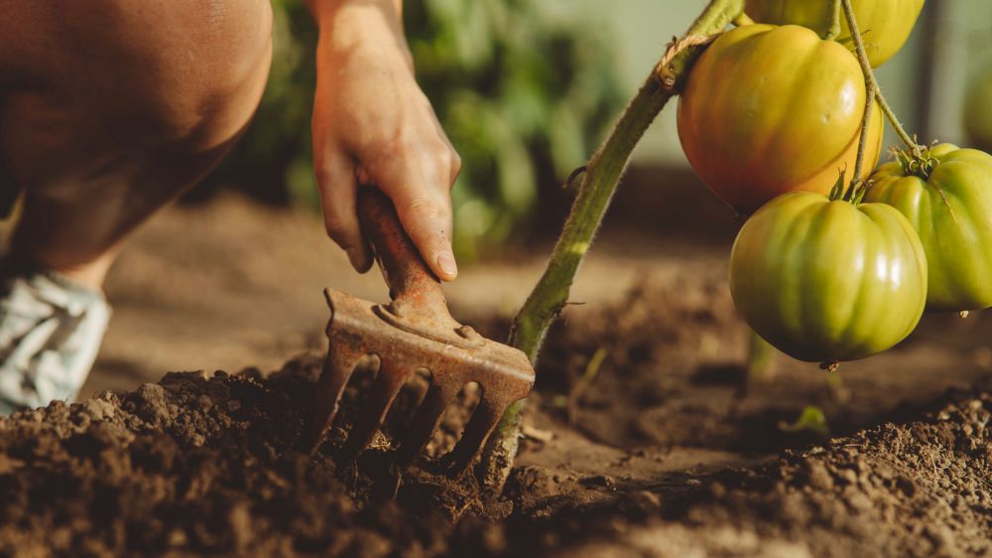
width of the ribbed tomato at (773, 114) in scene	9 centimeters
